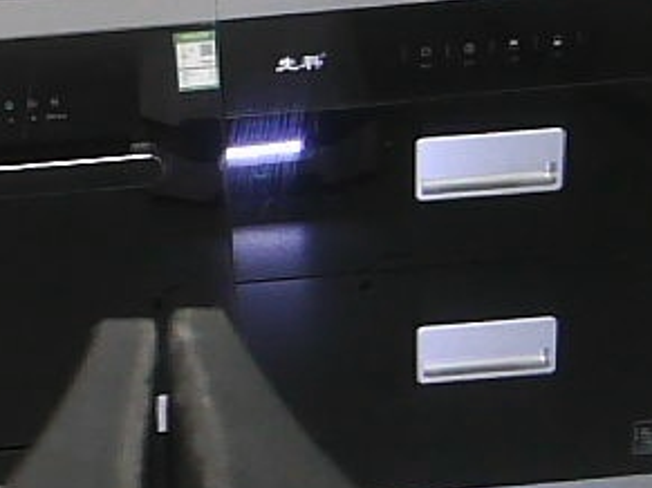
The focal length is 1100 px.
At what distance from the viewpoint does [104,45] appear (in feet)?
3.761

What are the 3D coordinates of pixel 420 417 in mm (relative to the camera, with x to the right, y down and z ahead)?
(109, 206, 1424)

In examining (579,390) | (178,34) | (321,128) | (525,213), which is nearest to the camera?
(178,34)

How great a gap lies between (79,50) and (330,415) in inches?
21.46

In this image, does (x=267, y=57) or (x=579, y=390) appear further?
(x=579, y=390)

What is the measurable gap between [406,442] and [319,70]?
493mm

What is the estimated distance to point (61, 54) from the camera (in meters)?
1.142

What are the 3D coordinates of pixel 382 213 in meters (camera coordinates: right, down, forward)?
(0.062, -0.034, 1.293)

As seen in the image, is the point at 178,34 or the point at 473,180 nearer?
the point at 178,34

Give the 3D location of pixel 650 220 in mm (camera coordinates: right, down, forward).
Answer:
(362, -31, 1355)

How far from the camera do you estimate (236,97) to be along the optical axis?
1.199 m

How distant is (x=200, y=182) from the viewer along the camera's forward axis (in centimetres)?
123.4

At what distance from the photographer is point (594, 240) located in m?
1.355

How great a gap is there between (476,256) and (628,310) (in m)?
0.199

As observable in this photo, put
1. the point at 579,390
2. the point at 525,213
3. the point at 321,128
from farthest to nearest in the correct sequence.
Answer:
the point at 579,390 > the point at 525,213 > the point at 321,128

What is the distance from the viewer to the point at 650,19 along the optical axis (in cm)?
124.6

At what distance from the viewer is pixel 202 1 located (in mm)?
1143

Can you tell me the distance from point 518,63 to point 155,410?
3.861 feet

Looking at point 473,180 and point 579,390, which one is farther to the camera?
point 579,390

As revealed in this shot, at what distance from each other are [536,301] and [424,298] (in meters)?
0.131

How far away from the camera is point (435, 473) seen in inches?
57.72

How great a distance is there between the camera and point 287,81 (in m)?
1.202

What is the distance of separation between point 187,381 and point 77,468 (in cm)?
2.0
